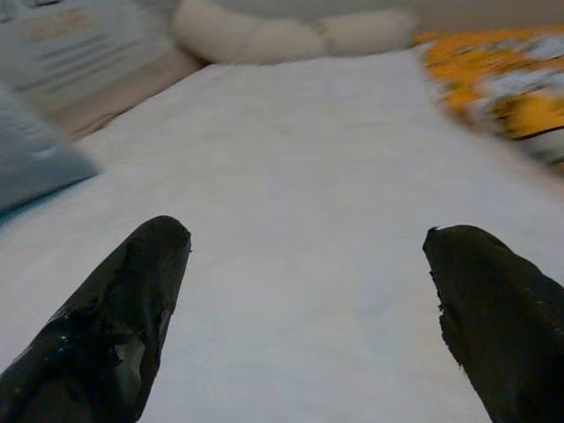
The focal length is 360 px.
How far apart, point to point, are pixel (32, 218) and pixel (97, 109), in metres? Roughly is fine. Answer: 0.42 m.
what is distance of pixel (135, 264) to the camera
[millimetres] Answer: 74 mm.
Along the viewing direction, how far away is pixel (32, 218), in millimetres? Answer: 535 mm.
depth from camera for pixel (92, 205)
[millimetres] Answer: 542 mm.
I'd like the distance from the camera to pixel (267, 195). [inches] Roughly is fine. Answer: 20 in.
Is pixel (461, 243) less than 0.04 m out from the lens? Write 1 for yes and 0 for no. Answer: 0
